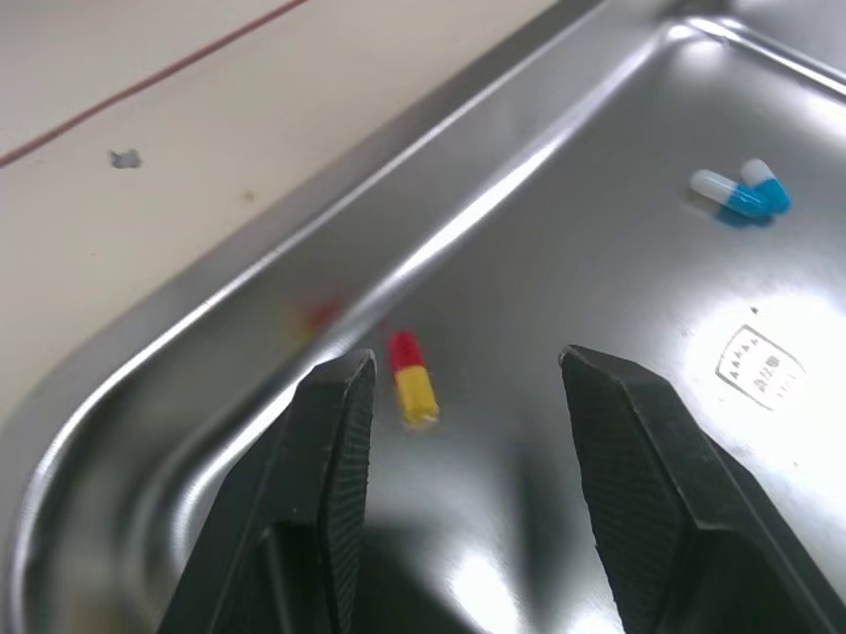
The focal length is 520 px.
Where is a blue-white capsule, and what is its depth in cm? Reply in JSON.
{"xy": [742, 198], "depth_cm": 15.0}
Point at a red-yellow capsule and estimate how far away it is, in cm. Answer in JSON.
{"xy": [415, 392], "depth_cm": 11.7}
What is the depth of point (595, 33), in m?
0.171
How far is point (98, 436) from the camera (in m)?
0.092
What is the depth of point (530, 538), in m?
0.105
